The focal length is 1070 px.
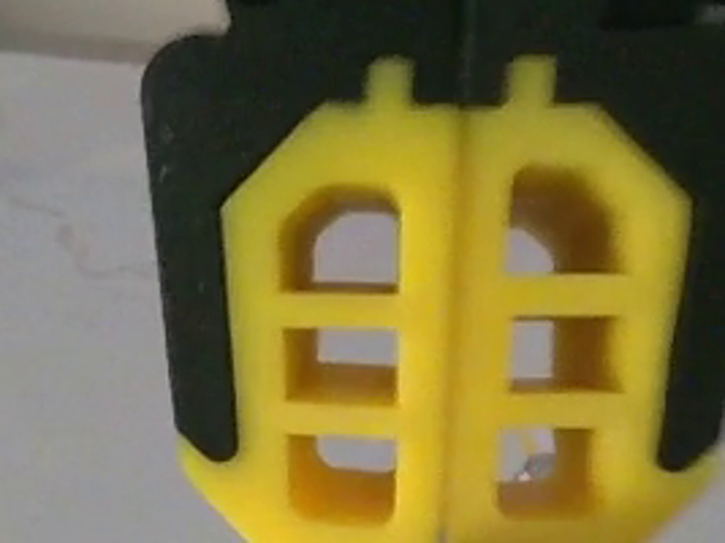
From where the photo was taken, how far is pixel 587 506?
3.97 inches

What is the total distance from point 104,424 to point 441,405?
341mm

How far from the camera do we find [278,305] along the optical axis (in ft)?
0.307

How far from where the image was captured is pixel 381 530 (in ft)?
0.330

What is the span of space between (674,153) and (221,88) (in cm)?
3.7

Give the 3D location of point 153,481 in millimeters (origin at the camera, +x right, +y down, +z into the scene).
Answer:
(-80, 80, 398)

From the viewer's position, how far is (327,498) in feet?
0.337

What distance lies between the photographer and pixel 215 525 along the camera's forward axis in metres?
0.387

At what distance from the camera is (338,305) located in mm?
94

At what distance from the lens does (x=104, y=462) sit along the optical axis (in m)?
0.400

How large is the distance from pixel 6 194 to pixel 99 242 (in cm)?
5.8

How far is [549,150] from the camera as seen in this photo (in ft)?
0.292

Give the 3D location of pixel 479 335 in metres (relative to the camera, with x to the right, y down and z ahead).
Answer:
(0.010, 0.006, 0.094)

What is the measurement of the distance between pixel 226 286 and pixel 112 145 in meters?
0.503

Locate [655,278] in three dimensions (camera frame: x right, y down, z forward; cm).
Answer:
(2.5, 0.1, 9.2)

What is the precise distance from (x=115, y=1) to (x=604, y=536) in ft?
2.140

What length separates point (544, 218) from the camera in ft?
0.329

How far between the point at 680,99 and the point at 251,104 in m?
0.034
